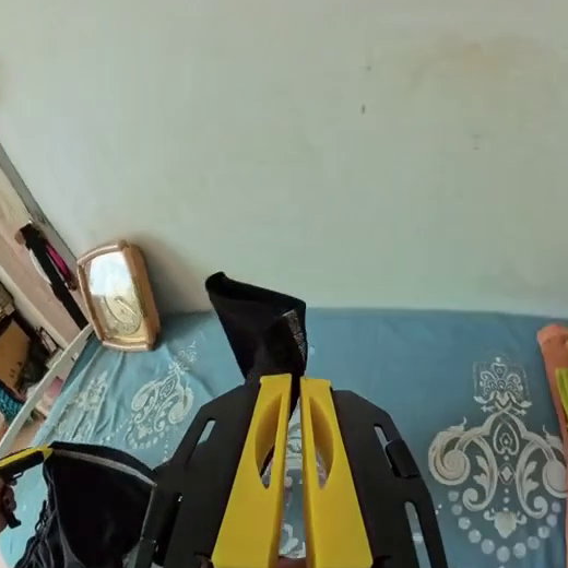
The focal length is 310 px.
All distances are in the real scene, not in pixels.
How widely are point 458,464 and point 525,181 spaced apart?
0.43 m

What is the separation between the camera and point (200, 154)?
0.60 m

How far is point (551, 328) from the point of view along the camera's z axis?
38.4cm

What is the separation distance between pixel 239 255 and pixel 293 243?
0.460 ft

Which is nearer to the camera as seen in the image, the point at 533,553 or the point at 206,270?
the point at 533,553

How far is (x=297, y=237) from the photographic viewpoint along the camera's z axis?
62.9 cm

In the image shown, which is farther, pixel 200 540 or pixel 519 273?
pixel 519 273

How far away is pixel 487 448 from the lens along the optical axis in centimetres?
32.1

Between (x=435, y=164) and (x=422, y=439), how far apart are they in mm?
418

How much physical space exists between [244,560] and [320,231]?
0.58 metres

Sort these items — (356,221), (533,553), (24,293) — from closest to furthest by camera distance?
(533,553)
(356,221)
(24,293)

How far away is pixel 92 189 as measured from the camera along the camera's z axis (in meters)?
0.76

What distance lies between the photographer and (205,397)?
600 mm

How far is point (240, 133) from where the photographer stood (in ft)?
1.79

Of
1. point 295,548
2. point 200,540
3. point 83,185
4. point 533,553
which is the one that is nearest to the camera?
point 200,540

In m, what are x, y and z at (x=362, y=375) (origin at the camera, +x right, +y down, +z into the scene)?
(0.136, 0.153, 0.505)

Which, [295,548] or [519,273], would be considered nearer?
[295,548]

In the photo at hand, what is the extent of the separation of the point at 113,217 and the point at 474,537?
1.03m

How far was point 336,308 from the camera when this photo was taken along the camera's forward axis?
67.8cm

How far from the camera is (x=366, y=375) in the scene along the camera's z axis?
0.50 meters

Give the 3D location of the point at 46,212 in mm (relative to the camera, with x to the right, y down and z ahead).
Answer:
(-797, -309, 900)

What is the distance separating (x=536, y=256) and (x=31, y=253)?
1.46 metres

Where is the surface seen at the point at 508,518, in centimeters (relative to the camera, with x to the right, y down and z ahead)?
(28.3, 25.8, 23.3)
